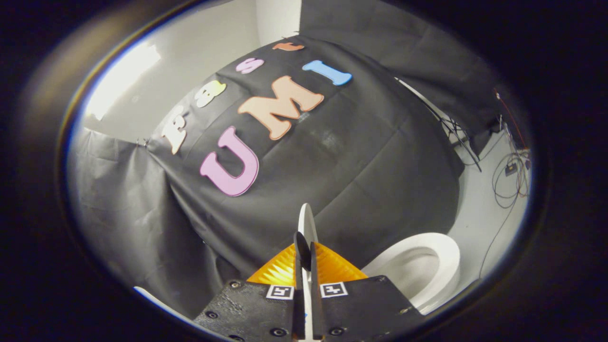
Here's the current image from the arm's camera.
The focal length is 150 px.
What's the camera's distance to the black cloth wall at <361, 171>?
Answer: Around 52.7 cm
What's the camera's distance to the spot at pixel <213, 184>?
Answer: Around 61.6 cm
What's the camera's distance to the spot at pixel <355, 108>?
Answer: Around 55.2 cm
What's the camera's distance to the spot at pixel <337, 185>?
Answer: Around 53.6 cm
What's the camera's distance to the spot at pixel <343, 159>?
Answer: Around 54.1 cm
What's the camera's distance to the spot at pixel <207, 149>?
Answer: Around 63.8 cm
